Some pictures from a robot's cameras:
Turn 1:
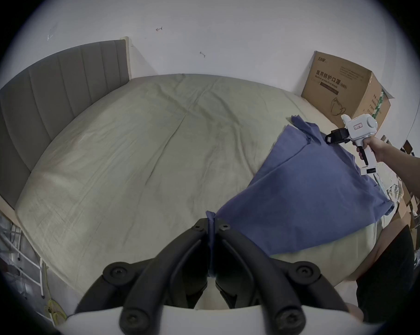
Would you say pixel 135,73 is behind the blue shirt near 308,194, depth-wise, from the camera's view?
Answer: yep
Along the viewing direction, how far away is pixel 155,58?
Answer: It's about 71.5 centimetres away.
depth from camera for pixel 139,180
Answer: Approximately 20.3 centimetres.
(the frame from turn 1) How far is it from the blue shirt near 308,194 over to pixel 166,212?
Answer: Just about 25.2 centimetres.
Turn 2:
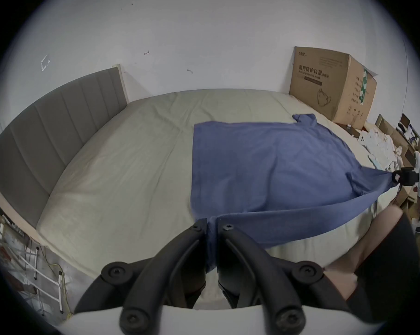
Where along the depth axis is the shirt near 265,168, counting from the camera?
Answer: That's 30.8 centimetres.
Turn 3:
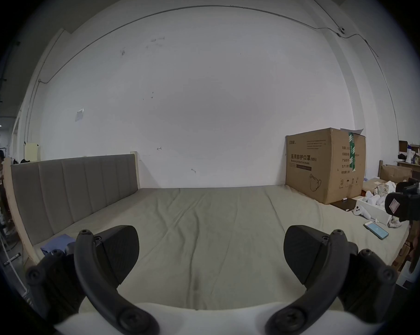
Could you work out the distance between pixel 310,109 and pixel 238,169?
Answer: About 110.7 centimetres.
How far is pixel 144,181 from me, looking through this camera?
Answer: Roughly 125.0 centimetres.
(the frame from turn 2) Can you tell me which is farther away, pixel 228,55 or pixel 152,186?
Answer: Pixel 228,55 is deeper.
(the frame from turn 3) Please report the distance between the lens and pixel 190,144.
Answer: It's about 120.5 centimetres away.
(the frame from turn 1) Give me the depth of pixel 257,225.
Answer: Roughly 16.4 centimetres from the viewpoint.
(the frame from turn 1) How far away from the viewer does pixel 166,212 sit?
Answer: The depth is 17.4 centimetres.
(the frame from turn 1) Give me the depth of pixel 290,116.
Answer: Maybe 45.9 centimetres.
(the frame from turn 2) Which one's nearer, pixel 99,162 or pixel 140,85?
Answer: Pixel 99,162, it seems.
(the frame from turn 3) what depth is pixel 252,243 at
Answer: That's 41.1 centimetres.
